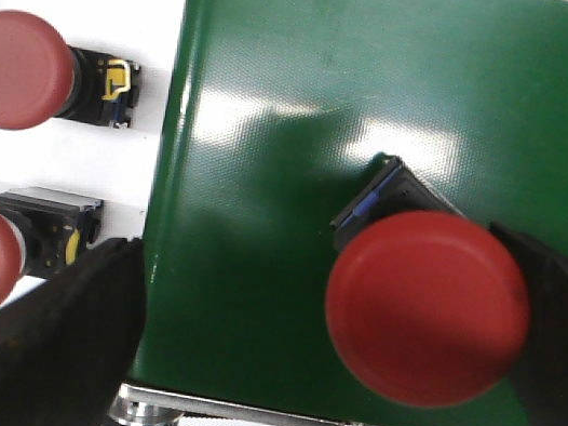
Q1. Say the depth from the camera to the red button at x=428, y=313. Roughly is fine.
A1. 10cm

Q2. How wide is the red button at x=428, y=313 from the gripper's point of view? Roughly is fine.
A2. 4cm

